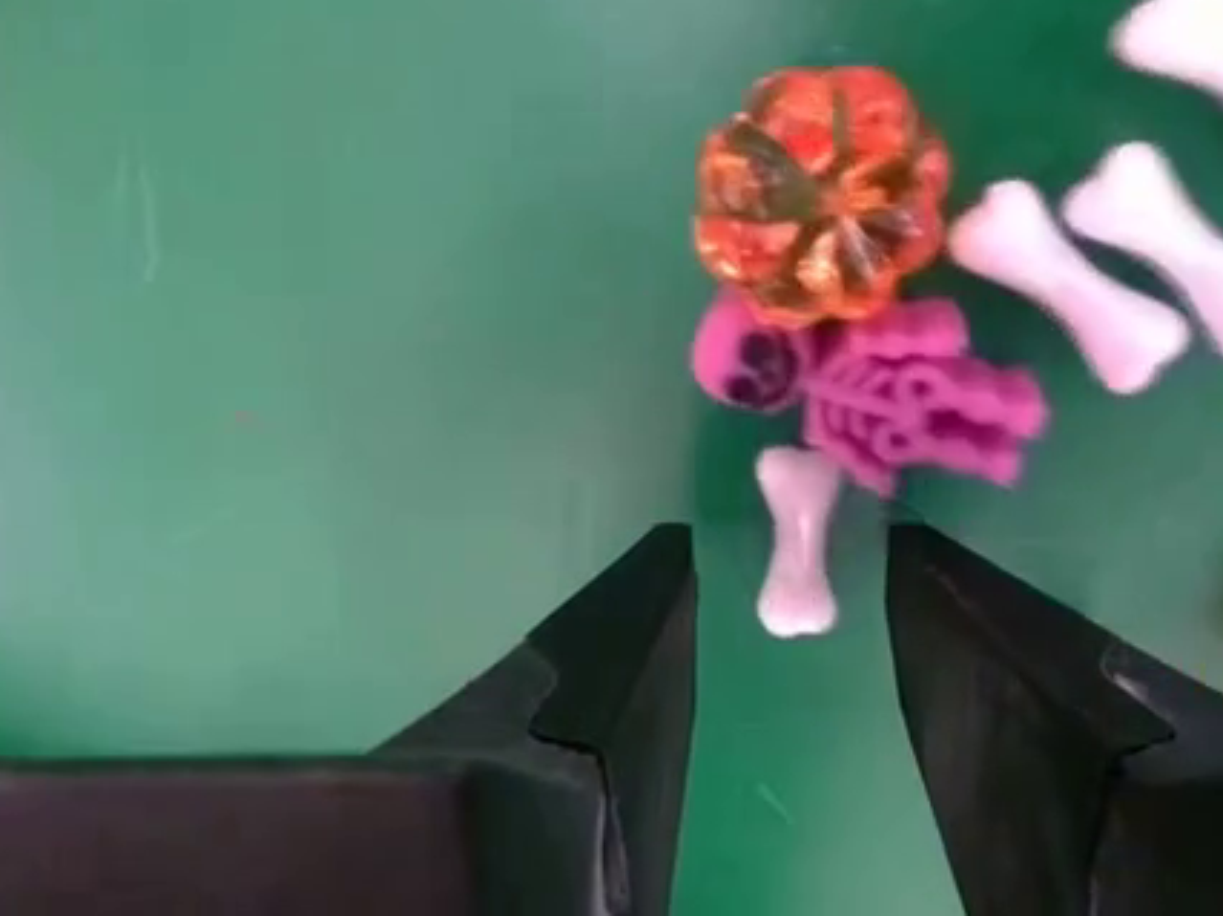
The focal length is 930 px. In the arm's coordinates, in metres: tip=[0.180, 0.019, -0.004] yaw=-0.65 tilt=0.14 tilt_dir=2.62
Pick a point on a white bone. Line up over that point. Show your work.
White bone: pixel (799, 544)
Spot straight below the gripper: (791, 560)
Offset right in the image ~ 0.000 m
Offset up in the image ~ 0.003 m
Image right, in the arm's axes = (cos(yaw), sin(yaw)) = (cos(-0.65), sin(-0.65)) = (0.796, -0.605)
Image up, in the arm's axes = (-sin(yaw), cos(yaw)) = (0.605, 0.796)
Move = offset right * image right + offset up * image up = 0.000 * (0.796, -0.605) + 0.003 * (0.605, 0.796) = (0.002, 0.002) m
Goal = tip + move = (0.180, 0.019) + (0.002, 0.002) = (0.182, 0.021) m
Distance to move = sqrt(0.002**2 + 0.002**2) = 0.003 m
Lined up before the move (within 0.02 m)? 0.003 < 0.02, so yes
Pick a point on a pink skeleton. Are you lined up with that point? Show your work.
Pink skeleton: pixel (891, 400)
Spot straight below the gripper: (791, 560)
Offset right in the image ~ 0.010 m
Offset up in the image ~ 0.024 m
Image right, in the arm's axes = (cos(yaw), sin(yaw)) = (cos(-0.65), sin(-0.65)) = (0.796, -0.605)
Image up, in the arm's axes = (-sin(yaw), cos(yaw)) = (0.605, 0.796)
Move = offset right * image right + offset up * image up = 0.010 * (0.796, -0.605) + 0.024 * (0.605, 0.796) = (0.022, 0.013) m
Goal = tip + move = (0.180, 0.019) + (0.022, 0.013) = (0.202, 0.032) m
Distance to move = sqrt(0.022**2 + 0.013**2) = 0.026 m
Lined up (within 0.02 m)? 0.026 >= 0.02, so no
